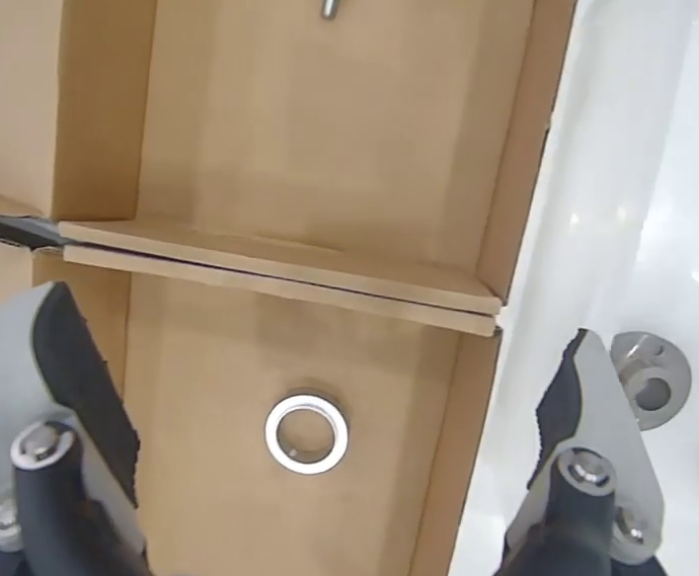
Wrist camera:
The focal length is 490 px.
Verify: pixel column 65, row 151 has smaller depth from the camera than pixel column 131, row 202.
yes
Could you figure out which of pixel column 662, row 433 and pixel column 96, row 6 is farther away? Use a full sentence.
Of pixel column 662, row 433 and pixel column 96, row 6, the one farther from the camera is pixel column 662, row 433.
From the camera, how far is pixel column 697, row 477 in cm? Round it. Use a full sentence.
Relative to the camera, pixel column 697, row 477 sits at a depth of 28 cm.
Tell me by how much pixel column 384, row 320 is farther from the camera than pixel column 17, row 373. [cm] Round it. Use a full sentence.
Relative to the camera, pixel column 384, row 320 is deeper than pixel column 17, row 373 by 20 cm.
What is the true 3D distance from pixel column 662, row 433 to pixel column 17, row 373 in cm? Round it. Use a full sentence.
Pixel column 662, row 433 and pixel column 17, row 373 sit about 32 cm from each other.
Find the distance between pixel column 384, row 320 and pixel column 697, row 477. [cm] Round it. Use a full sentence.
The real-world distance between pixel column 384, row 320 and pixel column 697, row 477 is approximately 21 cm.
